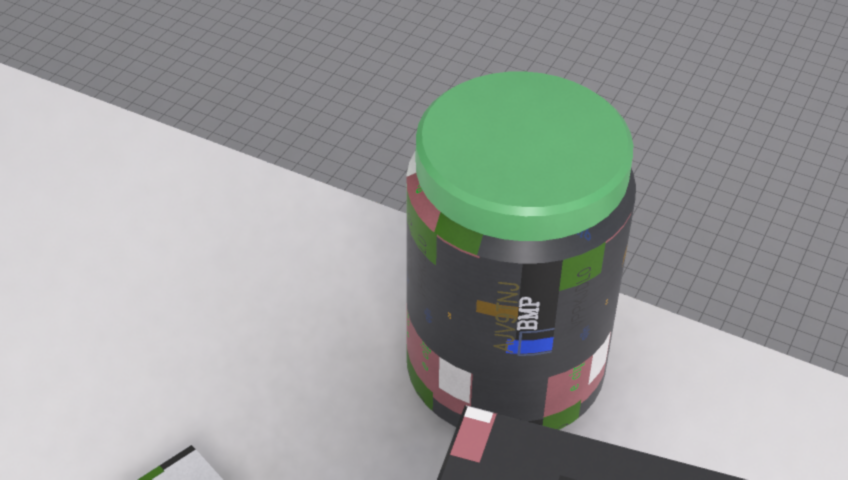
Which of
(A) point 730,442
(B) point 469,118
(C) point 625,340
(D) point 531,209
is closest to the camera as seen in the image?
(D) point 531,209

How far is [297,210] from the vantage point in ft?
1.895

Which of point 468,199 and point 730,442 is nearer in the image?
point 468,199

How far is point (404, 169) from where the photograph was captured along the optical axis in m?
1.547

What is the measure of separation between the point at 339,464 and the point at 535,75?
159mm

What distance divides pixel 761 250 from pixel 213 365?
104.9 cm

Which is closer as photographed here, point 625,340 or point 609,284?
point 609,284

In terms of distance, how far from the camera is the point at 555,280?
1.396 feet

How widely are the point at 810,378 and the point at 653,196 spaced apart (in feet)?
3.333

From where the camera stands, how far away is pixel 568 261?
1.381 feet

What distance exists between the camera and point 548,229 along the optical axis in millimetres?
412

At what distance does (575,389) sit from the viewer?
47.6 centimetres

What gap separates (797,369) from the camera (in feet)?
1.699

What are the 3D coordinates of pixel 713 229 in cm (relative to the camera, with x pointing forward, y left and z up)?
(148.2, -32.6, 1.2)

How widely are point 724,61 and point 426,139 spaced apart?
134.0 centimetres

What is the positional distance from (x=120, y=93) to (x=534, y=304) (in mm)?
1293

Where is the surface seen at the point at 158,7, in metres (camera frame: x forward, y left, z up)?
(1.767, 0.356, 0.312)

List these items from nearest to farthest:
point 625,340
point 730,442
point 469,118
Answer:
point 469,118 → point 730,442 → point 625,340

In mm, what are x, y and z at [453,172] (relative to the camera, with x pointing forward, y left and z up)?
(418, -9, 21)

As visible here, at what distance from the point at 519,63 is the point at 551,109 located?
1265mm

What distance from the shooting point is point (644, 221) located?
149.0 centimetres

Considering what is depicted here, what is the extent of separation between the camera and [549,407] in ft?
1.560
